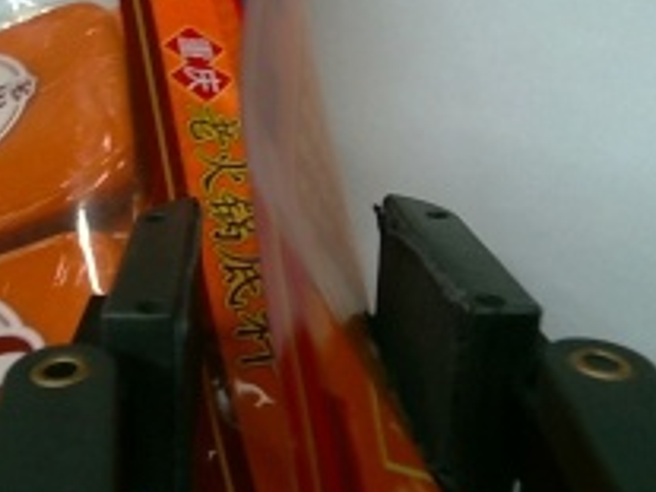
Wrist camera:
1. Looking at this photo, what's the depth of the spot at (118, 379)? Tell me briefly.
The range from the camera to the spot at (118, 379) is 0.065 metres.
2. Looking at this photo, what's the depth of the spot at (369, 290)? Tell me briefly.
The range from the camera to the spot at (369, 290) is 0.105 metres.
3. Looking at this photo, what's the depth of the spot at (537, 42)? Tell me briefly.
The range from the camera to the spot at (537, 42) is 0.147 metres.
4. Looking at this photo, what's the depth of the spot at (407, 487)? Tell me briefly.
The range from the camera to the spot at (407, 487) is 0.076 metres.
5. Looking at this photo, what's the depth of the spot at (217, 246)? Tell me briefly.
The range from the camera to the spot at (217, 246) is 0.095 metres.
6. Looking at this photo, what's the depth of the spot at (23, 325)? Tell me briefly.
The range from the camera to the spot at (23, 325) is 0.109 metres.
